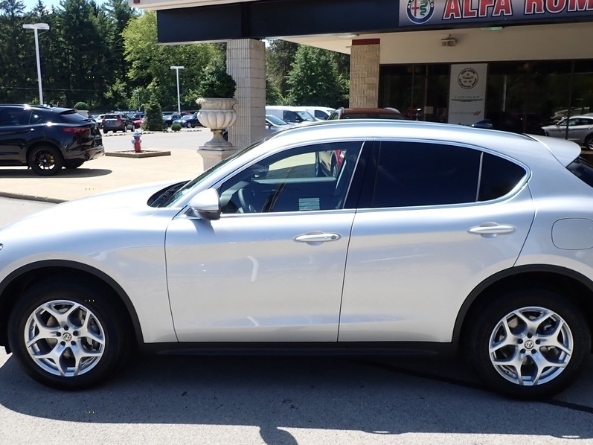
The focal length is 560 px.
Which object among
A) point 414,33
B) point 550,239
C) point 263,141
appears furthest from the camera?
point 414,33

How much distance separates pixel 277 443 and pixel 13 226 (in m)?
2.26

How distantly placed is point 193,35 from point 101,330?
11258mm

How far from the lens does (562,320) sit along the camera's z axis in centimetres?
338

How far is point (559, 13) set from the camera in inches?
368

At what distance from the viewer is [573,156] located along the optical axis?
3.61 metres

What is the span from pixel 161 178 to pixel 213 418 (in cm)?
1045

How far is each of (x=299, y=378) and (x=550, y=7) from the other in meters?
8.47

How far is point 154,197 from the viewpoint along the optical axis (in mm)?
4066

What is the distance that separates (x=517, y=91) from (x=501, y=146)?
42.6ft

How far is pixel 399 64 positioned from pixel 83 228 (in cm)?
1448

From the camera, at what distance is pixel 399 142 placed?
11.8 feet

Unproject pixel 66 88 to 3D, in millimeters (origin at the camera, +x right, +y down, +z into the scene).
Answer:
(-31002, -18052, 77017)

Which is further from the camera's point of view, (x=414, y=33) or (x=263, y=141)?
(x=414, y=33)

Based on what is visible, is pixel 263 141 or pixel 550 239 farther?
pixel 263 141

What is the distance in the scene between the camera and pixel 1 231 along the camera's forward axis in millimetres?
3819

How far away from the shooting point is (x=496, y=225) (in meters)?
3.32

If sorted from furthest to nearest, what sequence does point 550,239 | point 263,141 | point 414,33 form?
point 414,33
point 263,141
point 550,239

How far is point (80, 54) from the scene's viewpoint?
76.6 m

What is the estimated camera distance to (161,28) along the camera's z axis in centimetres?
1403

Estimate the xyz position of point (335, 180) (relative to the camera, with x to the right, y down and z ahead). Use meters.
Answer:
(0.25, -0.27, 3.63)

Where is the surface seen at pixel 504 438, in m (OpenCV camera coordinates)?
(1.16, 1.20, 3.10)
